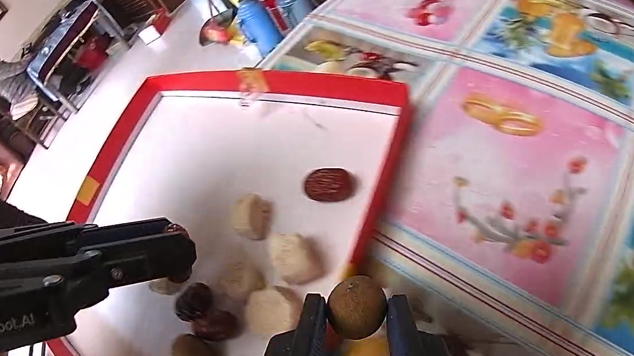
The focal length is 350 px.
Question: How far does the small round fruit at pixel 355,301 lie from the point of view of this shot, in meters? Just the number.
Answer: 0.115

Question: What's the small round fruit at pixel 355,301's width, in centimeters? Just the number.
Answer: 2.1

